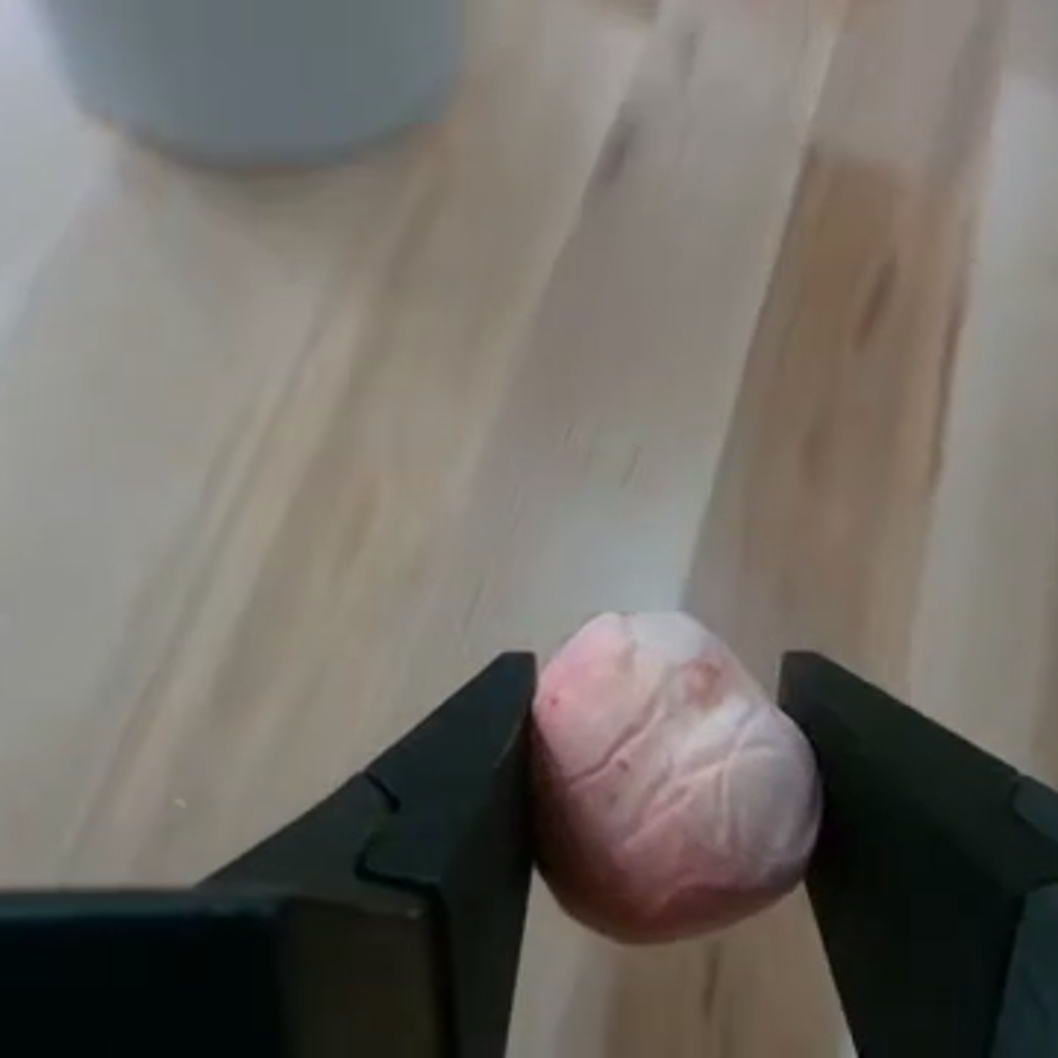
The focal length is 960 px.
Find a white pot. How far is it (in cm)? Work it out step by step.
Pixel: (245, 83)
Edges: (74, 82), (451, 82)
Apparent span = 451 - 74 = 377 px
True span ≈ 7.5 cm
Distance = focal length × true span / apparent span = 960 × 7.5 / 377 = 19.1 cm
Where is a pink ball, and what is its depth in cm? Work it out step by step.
Pixel: (677, 765)
Edges: (675, 615), (675, 936)
Apparent span = 936 - 615 = 321 px
True span ≈ 3.0 cm
Distance = focal length × true span / apparent span = 960 × 3.0 / 321 = 9.0 cm
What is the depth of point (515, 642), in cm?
16.6
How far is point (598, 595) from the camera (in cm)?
17.1
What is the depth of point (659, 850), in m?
0.08
